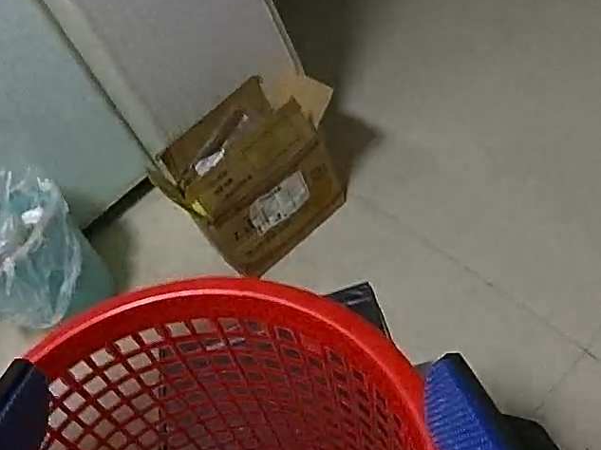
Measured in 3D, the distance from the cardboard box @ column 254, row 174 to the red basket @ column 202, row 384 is 769 mm.
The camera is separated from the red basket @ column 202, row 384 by 265 mm.
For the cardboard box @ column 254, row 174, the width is 296 mm.
